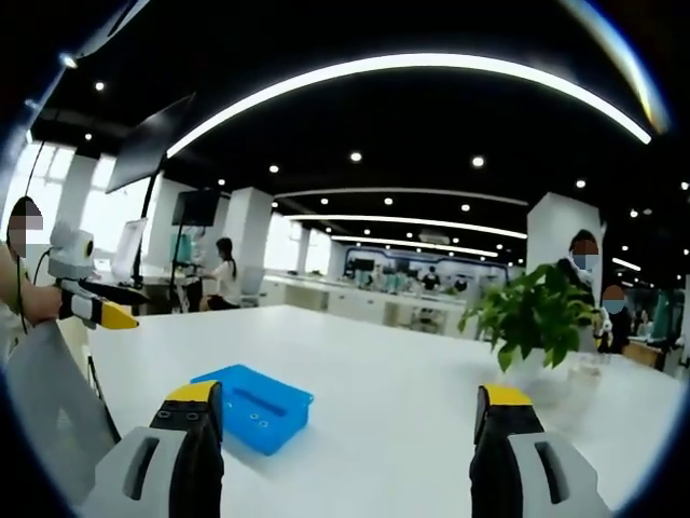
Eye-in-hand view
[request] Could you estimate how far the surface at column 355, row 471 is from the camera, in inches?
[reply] 8.4
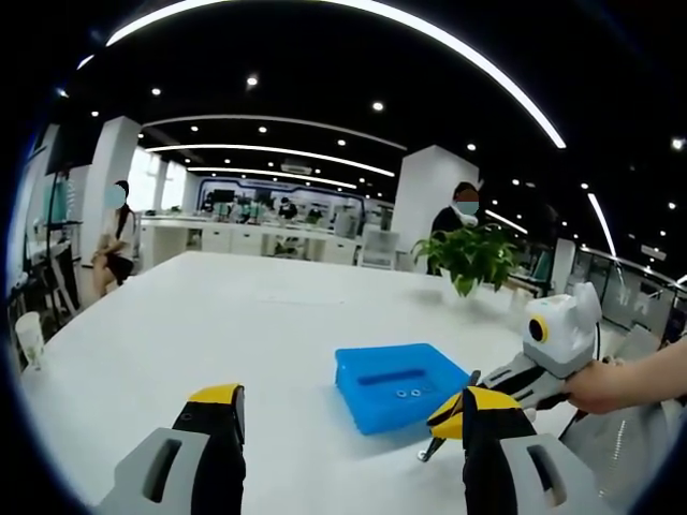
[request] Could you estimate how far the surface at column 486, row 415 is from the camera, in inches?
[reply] 3.0
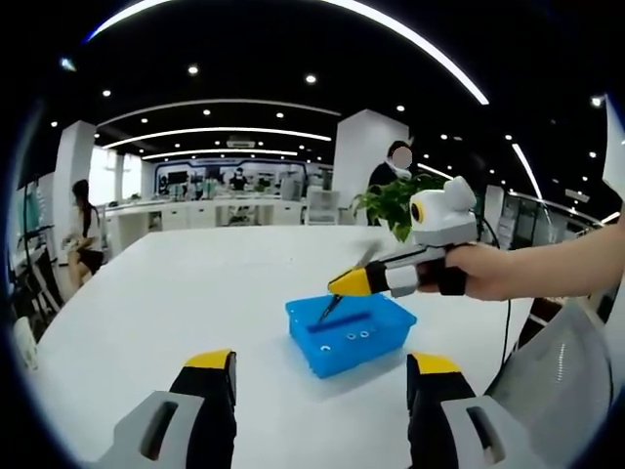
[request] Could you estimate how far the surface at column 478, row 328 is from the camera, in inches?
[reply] 12.7
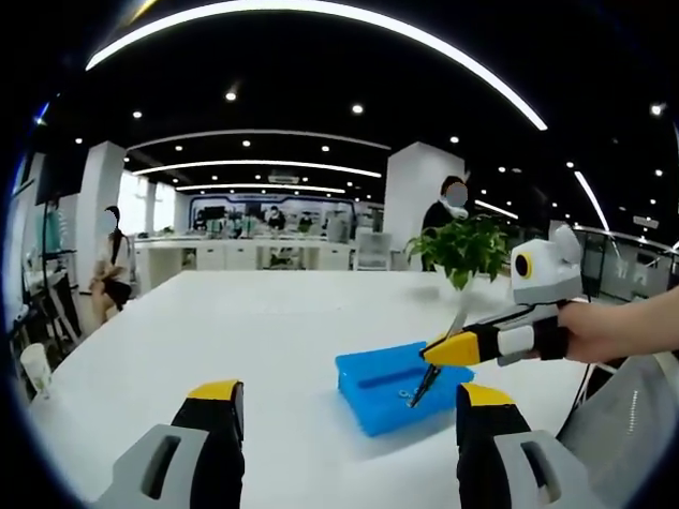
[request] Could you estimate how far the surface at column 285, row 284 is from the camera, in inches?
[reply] 34.3
